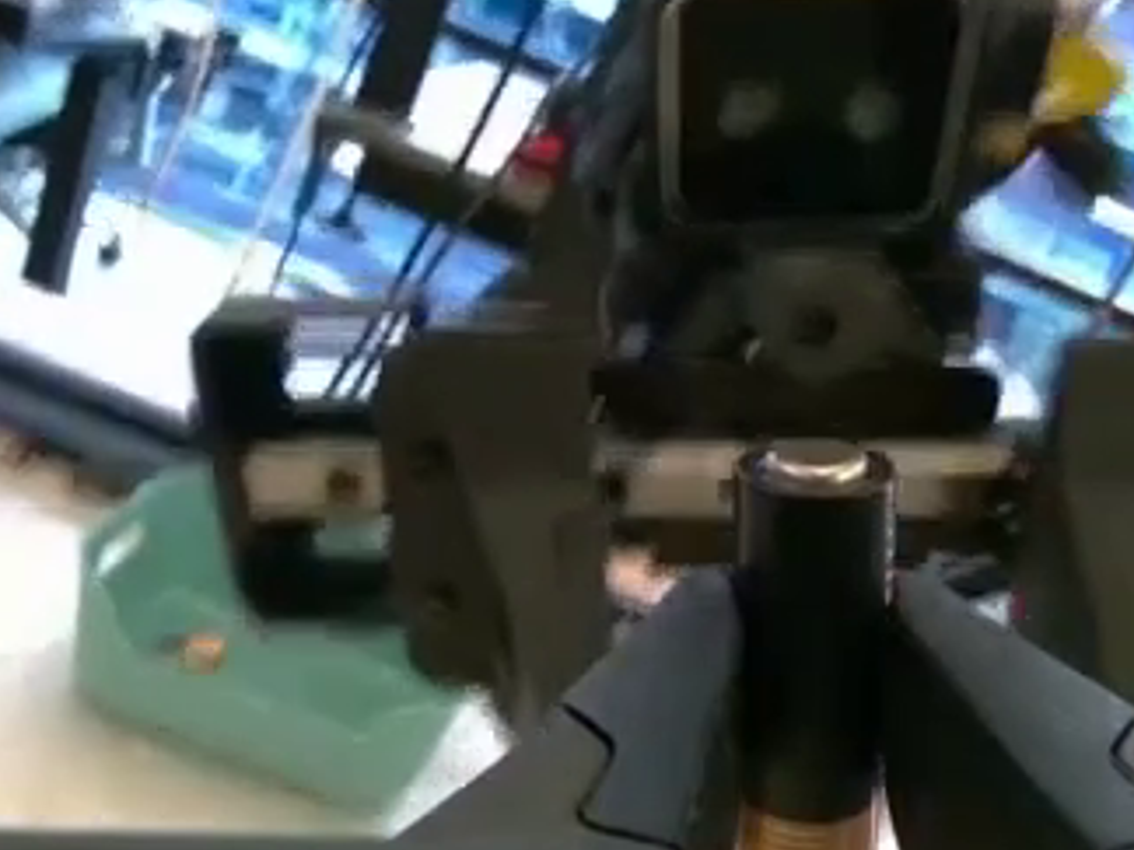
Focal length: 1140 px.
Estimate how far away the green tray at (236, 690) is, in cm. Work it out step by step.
Real size ~ 15.2 cm
Edge pixels: (89, 539), (397, 797)
Apparent size = sqrt((397 - 89)**2 + (797 - 539)**2) = 402 px
Distance from the camera = focal length * real size / apparent size = 1140 * 15.2 / 402 = 43.1 cm
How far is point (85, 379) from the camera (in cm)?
61.4
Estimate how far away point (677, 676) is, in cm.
8.0
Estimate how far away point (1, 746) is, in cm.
39.6
